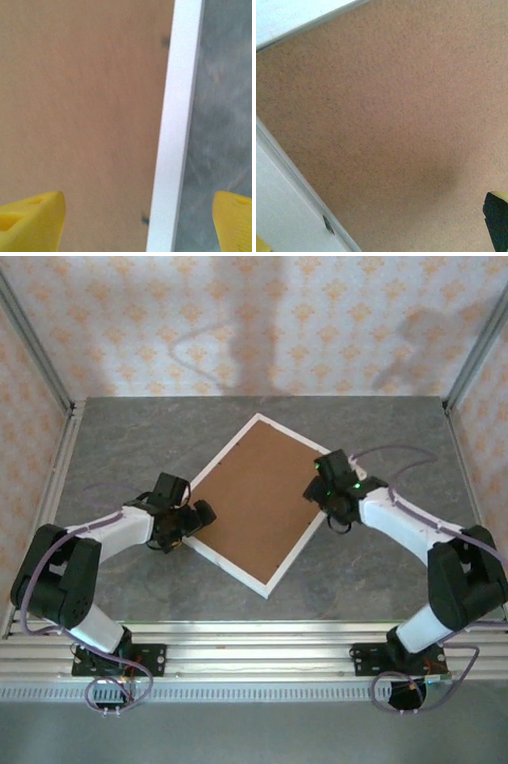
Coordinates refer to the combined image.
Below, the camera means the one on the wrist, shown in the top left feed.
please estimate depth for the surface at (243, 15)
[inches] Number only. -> 5.7
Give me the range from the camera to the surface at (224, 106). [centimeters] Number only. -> 15.1
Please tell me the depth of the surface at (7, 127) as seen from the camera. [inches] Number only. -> 9.3
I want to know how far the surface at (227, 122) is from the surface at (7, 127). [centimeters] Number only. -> 22.7
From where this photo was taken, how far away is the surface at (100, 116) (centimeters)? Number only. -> 19.1
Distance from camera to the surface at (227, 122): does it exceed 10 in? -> no
